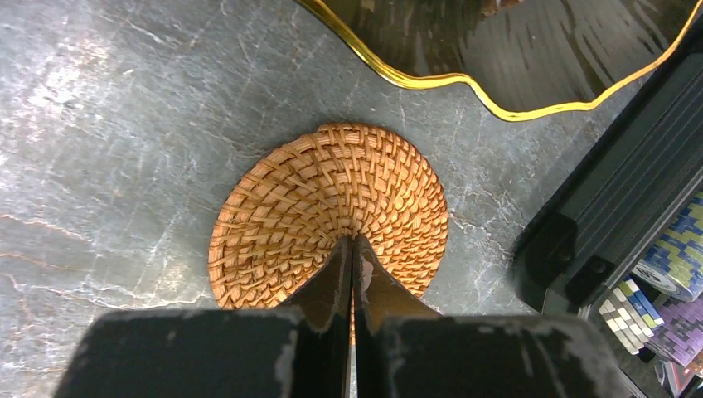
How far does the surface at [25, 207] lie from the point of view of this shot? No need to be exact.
11 centimetres
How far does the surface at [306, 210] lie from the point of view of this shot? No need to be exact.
14 centimetres
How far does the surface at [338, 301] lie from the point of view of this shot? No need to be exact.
8 centimetres
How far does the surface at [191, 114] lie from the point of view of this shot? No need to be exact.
12 centimetres
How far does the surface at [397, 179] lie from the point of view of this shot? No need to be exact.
15 centimetres
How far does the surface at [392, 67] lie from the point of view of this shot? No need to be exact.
10 centimetres
